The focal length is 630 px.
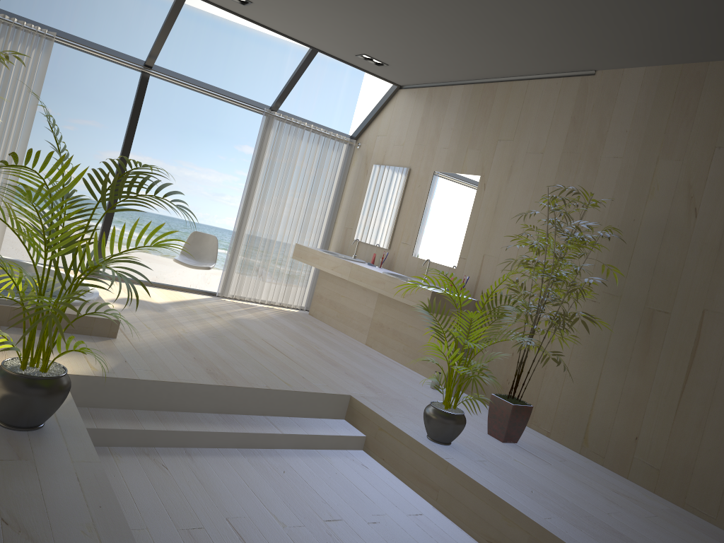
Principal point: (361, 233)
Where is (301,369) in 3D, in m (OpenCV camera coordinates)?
(-0.45, 1.00, 4.61)

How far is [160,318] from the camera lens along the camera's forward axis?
200 inches

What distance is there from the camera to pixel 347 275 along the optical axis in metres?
6.06

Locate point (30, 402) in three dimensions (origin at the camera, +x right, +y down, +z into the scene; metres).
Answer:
(-1.28, 0.65, 2.42)

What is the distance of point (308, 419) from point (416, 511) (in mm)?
1012

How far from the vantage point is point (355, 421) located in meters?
4.15

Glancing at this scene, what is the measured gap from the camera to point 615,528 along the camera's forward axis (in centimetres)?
308

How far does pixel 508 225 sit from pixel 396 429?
2.15 meters

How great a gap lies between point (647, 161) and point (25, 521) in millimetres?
4089

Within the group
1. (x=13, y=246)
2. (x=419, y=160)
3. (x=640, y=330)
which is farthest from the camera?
(x=13, y=246)

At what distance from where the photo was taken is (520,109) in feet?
17.7

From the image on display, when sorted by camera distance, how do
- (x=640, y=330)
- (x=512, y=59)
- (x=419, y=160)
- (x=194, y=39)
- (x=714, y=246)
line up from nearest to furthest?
(x=714, y=246), (x=640, y=330), (x=512, y=59), (x=419, y=160), (x=194, y=39)

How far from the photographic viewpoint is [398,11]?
4679 mm

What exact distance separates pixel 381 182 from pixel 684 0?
3.82 metres

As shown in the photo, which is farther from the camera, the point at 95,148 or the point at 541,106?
the point at 95,148

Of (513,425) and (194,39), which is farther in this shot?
(194,39)

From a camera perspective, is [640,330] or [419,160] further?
[419,160]

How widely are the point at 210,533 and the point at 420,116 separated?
4815 mm

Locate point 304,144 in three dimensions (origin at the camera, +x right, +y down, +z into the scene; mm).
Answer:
(-645, -1000, 7002)

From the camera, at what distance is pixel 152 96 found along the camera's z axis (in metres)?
15.9

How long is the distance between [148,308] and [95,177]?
11428mm

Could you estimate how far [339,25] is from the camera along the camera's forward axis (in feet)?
17.6

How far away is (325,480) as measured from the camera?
3.41 metres
